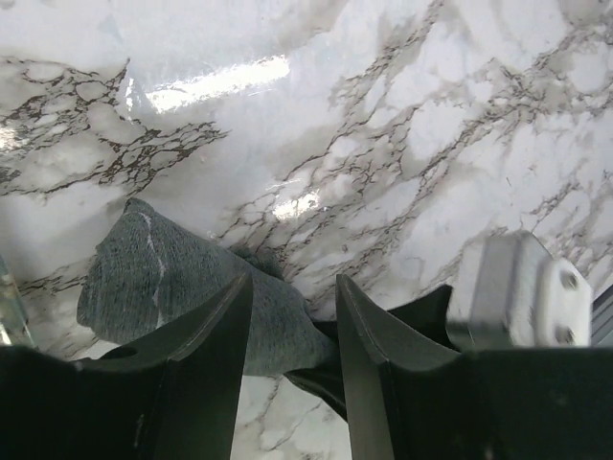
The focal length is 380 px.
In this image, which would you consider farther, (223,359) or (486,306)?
(486,306)

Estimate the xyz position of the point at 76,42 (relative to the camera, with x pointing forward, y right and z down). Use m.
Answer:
(0.166, -0.104, -0.086)

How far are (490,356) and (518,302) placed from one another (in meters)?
0.090

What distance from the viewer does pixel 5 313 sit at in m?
0.171

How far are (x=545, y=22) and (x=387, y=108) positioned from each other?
20.5 cm

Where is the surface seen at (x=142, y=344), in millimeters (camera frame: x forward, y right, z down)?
(79, -35, 23)

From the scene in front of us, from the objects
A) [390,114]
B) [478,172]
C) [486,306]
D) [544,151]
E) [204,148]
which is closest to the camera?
[486,306]

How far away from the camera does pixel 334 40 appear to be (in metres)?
0.233

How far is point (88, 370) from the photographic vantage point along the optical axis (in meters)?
0.042

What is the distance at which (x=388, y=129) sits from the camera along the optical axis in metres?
0.272

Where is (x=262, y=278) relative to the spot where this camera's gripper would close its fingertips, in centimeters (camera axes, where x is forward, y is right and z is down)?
(7.0, -2.0, 0.7)

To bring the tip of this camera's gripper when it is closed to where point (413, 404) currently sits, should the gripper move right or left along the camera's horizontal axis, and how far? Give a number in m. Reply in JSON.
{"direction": "right", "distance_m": 0.020}

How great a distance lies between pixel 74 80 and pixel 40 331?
12.2 centimetres

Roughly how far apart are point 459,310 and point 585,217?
46.1 cm

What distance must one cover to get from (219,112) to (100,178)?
0.071 metres

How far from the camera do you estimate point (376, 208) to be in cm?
28.3

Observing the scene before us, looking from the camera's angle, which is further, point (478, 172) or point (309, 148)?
point (478, 172)

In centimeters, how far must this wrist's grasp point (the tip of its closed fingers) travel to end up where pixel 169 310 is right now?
6.8

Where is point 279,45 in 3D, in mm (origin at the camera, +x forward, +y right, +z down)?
(215, -17, -109)

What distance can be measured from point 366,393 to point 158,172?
16.8 centimetres

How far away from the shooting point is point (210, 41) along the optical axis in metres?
0.195

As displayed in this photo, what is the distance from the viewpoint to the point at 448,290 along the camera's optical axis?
175 mm

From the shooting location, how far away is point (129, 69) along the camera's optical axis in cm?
17.9

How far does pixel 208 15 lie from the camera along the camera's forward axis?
19.2 centimetres

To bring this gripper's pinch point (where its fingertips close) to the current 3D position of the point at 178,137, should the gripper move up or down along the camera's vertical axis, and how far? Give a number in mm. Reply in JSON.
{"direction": "up", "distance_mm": 70}

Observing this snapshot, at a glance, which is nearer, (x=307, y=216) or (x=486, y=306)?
(x=486, y=306)

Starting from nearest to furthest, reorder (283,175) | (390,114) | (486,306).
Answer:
(486,306) < (283,175) < (390,114)
